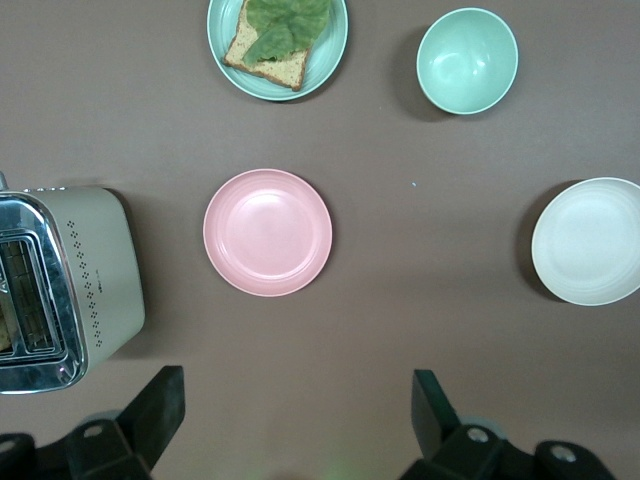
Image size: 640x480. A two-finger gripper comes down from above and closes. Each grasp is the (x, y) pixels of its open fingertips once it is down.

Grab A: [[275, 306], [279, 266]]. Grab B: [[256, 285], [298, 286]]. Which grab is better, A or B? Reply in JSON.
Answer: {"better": "A", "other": "too_narrow"}

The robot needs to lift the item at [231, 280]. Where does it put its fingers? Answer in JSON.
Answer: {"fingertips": [[247, 298], [256, 268]]}

